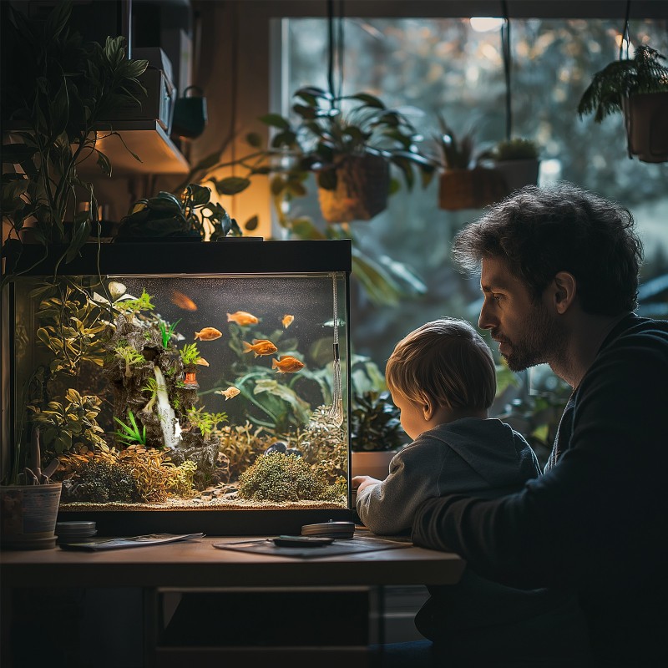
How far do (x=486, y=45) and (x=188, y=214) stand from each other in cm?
215

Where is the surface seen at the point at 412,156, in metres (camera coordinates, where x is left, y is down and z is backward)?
(-0.30, -0.67, -2.77)

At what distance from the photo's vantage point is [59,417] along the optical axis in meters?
1.71

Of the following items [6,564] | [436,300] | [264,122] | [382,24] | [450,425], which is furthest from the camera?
[436,300]

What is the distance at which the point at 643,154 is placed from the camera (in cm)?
234

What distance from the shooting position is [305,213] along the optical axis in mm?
3184

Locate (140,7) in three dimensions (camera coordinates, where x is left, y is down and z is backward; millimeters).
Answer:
(599, -1012, -2268)

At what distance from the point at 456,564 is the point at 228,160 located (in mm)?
1946

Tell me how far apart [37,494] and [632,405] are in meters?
1.18

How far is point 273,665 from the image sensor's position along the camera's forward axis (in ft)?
4.25

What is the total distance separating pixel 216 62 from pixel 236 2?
259 millimetres

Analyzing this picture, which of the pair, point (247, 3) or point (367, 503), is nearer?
point (367, 503)

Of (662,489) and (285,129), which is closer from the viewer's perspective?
(662,489)

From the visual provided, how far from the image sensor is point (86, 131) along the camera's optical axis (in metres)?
1.68

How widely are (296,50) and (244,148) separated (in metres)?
1.50

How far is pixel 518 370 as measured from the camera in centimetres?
174

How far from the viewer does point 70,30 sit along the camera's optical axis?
6.07ft

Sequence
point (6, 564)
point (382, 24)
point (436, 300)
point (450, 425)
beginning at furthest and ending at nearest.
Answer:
point (436, 300)
point (382, 24)
point (450, 425)
point (6, 564)

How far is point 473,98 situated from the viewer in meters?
4.25

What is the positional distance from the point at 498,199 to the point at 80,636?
6.55ft

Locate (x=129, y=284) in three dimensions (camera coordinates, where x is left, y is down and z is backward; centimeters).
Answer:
(48, -12, -173)

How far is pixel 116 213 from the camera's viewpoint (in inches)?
97.4

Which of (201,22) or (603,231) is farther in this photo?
(201,22)
